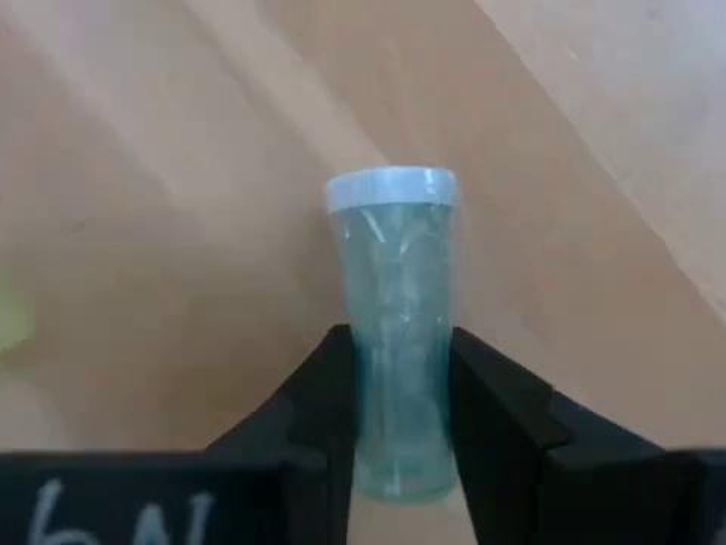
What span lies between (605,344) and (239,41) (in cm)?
11.8

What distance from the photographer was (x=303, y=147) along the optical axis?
0.111 meters

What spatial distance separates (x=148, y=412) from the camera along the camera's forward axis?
10.1cm

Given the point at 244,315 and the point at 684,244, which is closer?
the point at 244,315

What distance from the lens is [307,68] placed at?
0.369 feet

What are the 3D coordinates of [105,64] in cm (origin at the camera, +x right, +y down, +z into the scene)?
(-5.5, -4.5, 10.2)

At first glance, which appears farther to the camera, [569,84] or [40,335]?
[569,84]

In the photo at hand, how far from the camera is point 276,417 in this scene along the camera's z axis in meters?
0.066

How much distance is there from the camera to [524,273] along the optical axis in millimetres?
124

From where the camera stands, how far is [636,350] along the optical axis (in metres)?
0.131

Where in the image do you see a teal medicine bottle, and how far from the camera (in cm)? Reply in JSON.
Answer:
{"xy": [392, 258], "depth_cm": 9.1}

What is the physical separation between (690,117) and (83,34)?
157 millimetres

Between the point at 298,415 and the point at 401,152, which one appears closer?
the point at 298,415

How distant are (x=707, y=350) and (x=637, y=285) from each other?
29 mm

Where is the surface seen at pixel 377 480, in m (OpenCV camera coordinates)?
(0.003, 0.040, 0.094)

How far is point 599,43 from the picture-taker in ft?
0.434

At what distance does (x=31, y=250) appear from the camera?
0.318ft

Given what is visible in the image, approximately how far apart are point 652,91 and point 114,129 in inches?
5.47
